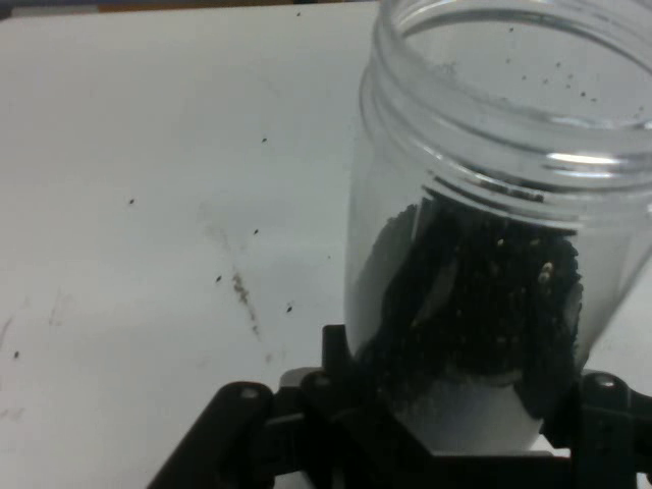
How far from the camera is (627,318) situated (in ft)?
0.976

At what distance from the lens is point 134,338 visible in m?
0.297

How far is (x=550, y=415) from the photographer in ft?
0.462

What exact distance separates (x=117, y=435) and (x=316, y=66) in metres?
0.283

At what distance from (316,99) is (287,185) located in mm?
84

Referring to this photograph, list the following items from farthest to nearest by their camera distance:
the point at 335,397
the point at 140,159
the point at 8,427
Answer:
the point at 140,159, the point at 8,427, the point at 335,397

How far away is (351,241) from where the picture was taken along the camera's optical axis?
33.3 centimetres

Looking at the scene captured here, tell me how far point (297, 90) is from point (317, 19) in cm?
8.9

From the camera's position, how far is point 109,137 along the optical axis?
396 millimetres

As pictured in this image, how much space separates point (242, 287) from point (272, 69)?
19.2cm

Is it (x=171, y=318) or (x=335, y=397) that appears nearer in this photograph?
(x=335, y=397)

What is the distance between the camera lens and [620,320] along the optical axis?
0.975ft

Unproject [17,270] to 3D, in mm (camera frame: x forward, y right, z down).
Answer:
(327, -162, 14)

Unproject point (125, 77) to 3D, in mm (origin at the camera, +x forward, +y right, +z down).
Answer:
(437, -141, -117)

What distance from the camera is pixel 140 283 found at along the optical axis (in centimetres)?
31.8

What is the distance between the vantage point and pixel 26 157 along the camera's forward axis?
1.263ft

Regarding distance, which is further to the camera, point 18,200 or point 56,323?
point 18,200

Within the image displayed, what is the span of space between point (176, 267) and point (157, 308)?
2.6cm

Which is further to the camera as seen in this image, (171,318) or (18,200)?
(18,200)

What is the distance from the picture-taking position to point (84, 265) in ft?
1.075

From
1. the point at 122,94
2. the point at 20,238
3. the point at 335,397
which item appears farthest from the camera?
the point at 122,94

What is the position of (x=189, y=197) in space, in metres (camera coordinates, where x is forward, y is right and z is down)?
(0.358, -0.079, -0.027)
